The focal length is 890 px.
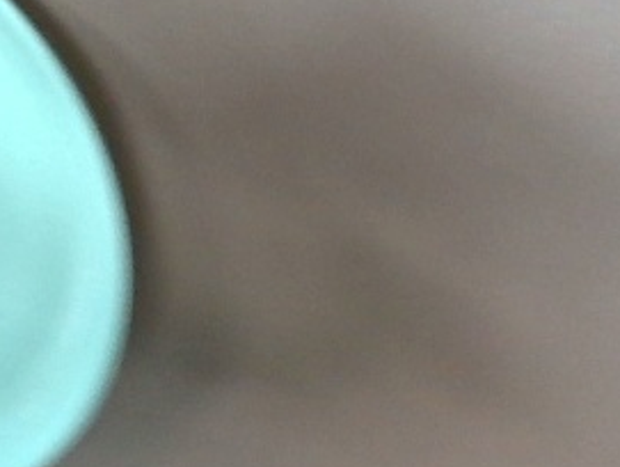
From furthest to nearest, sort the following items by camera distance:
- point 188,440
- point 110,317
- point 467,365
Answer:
point 188,440 > point 467,365 > point 110,317

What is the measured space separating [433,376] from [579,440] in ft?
0.168

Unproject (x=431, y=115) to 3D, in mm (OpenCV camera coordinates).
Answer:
(33, -32, 246)

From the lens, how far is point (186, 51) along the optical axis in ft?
0.814

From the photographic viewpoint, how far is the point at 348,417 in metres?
0.282

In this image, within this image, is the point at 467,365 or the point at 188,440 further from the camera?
the point at 188,440

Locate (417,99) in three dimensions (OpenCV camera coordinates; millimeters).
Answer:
(29, -36, 245)

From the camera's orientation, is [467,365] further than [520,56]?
Yes

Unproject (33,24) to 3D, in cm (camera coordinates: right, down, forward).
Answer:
(-7.7, -5.8, 25.0)

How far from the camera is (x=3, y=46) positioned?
249 mm

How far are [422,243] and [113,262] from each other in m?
0.088

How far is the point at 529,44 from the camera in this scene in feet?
0.776

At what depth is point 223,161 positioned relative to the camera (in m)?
0.257

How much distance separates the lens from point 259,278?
0.882ft

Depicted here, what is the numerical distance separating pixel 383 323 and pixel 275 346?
0.114ft

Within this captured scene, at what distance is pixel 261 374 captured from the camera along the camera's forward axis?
0.280 meters

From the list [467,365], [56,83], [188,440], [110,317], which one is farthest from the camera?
[188,440]

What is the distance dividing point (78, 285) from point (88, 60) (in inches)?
2.59

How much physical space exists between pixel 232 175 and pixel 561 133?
0.305 feet

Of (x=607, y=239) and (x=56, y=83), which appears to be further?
(x=607, y=239)

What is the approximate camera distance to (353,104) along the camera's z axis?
0.248 meters

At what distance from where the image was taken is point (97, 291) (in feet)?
0.843

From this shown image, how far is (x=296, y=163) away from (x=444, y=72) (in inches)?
1.91
